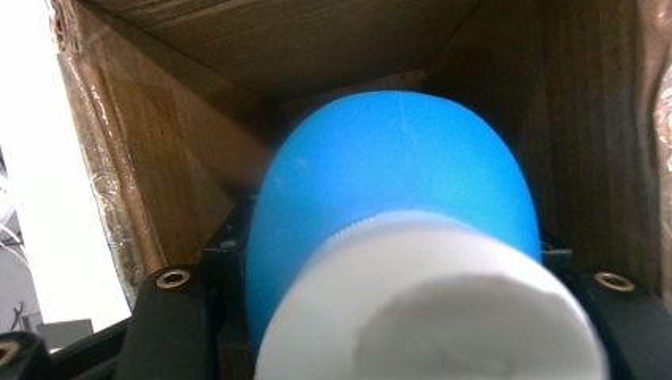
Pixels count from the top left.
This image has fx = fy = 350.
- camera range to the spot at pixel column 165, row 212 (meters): 0.08
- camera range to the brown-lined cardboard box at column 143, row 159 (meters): 0.07
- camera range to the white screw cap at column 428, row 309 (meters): 0.05
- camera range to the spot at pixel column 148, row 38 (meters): 0.08
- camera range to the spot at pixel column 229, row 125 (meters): 0.12
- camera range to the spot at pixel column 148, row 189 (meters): 0.07
